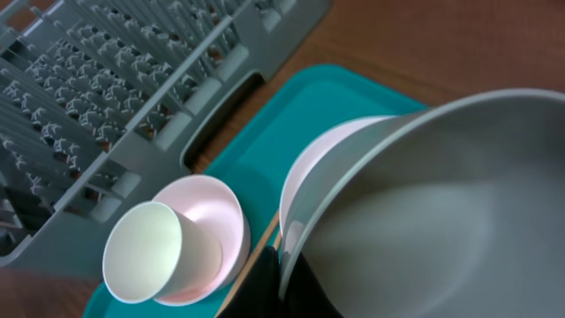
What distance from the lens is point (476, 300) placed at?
126 mm

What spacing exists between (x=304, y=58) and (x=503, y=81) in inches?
8.88

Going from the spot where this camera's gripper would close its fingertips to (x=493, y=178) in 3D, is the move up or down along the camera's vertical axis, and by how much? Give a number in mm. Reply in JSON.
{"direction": "up", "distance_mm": 26}

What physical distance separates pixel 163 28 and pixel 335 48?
28.8cm

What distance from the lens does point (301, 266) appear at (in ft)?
0.254

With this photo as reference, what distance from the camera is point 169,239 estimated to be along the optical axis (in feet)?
0.793

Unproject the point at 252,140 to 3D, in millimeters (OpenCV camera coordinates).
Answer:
(-34, -22, 349)

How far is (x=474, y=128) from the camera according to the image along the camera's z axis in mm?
108

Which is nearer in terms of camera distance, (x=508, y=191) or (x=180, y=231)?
(x=508, y=191)

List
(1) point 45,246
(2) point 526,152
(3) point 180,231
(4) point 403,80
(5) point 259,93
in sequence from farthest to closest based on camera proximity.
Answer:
(5) point 259,93 > (4) point 403,80 > (1) point 45,246 > (3) point 180,231 > (2) point 526,152

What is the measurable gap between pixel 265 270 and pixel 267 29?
0.337 metres

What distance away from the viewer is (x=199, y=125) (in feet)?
1.127

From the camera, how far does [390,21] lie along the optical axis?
36.8 centimetres

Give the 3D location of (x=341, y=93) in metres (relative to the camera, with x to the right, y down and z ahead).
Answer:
(0.073, -0.077, 0.341)

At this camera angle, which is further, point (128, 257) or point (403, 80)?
point (403, 80)

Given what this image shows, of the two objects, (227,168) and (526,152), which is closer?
(526,152)

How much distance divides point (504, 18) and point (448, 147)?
0.311m

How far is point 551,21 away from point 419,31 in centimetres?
12.6

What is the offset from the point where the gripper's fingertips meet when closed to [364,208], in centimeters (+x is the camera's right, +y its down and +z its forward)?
(4.1, -1.1, 4.3)

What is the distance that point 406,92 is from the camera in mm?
319

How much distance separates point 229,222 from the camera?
302 mm

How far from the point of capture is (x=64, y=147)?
41.2 cm

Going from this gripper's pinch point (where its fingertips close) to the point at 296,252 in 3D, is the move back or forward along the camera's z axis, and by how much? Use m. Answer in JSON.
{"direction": "back", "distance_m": 0.018}

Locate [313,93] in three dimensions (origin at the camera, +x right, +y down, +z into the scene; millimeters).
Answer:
(42, -79, 352)

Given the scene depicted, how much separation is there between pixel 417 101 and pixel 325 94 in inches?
4.02

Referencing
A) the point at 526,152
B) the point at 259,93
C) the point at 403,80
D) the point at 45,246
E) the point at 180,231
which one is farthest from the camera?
the point at 259,93

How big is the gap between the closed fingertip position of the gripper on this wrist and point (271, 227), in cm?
20.3
